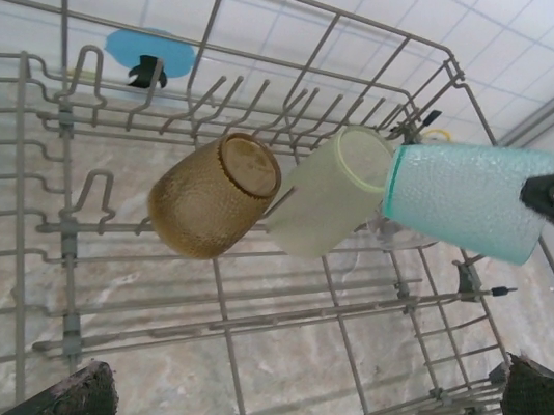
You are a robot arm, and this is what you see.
Q1. Imagine looking back at the camera from the far side of the scene. Would the amber cup at <214, 194> be on your right or left compared to the green cup at <327, 194>?
A1. Right.

Q2. In which direction, rightward or leftward from the camera, would a sideways sweep of the amber cup at <214, 194> bring it into contact with the green cup at <327, 194>?
A2. Rightward.

